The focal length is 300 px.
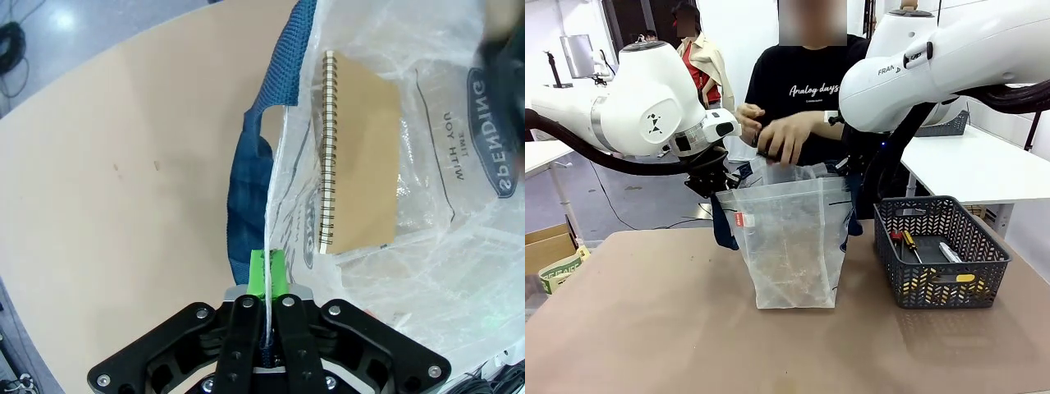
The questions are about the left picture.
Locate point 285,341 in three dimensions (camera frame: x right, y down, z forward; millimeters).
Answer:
(8, 44, 87)

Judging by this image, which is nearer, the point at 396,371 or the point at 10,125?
the point at 396,371

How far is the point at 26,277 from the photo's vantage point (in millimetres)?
371

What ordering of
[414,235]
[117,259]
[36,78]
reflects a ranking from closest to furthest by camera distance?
[414,235], [117,259], [36,78]

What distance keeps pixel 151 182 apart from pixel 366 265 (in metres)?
0.286

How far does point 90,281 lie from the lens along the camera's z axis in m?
0.373

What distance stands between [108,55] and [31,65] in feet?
4.826

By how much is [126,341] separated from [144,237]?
0.169 m

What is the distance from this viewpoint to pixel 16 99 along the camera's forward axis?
1190 millimetres

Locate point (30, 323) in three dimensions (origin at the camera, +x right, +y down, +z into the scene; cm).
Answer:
(-40.9, 21.7, 37.6)

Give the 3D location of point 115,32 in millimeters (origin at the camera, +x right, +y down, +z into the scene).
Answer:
(-737, -846, 1199)

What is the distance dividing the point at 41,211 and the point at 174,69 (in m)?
0.290

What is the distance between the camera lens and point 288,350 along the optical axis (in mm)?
82

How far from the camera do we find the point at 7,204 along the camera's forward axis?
362 mm

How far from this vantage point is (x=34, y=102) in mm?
352

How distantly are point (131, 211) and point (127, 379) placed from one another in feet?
1.081

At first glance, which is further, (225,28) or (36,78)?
(36,78)

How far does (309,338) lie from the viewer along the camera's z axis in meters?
0.087

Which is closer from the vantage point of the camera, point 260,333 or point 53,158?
point 260,333

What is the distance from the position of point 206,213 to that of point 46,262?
277 millimetres

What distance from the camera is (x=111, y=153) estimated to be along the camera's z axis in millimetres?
361

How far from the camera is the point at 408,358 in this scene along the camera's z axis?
75 millimetres

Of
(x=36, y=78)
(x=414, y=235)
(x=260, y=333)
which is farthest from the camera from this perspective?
(x=36, y=78)
